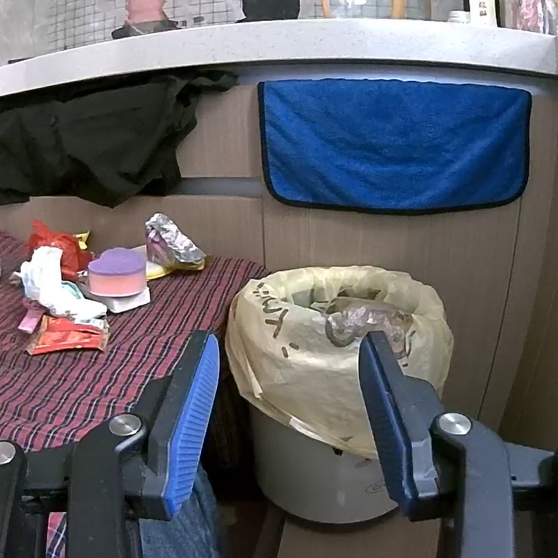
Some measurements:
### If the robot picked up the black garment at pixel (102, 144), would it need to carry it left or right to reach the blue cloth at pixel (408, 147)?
Right

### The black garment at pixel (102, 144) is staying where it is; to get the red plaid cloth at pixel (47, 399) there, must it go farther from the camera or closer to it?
Farther

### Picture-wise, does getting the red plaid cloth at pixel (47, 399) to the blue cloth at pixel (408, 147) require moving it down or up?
Up

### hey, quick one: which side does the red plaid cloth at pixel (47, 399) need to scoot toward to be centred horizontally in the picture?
Right

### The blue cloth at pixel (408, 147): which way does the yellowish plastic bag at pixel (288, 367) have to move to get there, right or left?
Right

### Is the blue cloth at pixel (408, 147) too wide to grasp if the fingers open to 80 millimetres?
Yes

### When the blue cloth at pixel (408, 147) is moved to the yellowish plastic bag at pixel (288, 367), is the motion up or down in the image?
Down

